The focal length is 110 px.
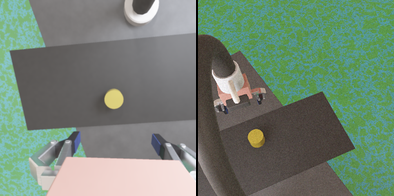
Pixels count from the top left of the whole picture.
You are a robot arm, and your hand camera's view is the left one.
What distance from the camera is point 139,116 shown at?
0.36 metres

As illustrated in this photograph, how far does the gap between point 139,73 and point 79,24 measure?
0.23 meters

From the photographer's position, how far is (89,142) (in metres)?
0.40

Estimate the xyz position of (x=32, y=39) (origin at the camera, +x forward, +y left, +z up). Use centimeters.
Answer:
(125.6, 67.1, 61.7)

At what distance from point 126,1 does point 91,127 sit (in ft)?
1.26

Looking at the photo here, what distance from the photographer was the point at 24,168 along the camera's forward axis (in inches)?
62.29

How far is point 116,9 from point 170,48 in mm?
191

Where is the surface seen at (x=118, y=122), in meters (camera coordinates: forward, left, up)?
(0.373, -0.073, -0.081)

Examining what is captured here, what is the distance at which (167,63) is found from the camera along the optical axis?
0.32 metres

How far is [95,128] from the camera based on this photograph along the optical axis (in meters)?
0.39

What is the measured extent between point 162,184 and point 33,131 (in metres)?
1.66

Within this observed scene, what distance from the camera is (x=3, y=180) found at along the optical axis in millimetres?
1655

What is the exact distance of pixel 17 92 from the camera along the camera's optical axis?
1391mm

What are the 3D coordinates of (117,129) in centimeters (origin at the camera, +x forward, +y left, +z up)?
(38.2, -6.9, -11.0)

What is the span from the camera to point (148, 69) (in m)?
0.33

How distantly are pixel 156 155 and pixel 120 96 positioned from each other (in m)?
0.26

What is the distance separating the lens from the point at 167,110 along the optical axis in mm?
345
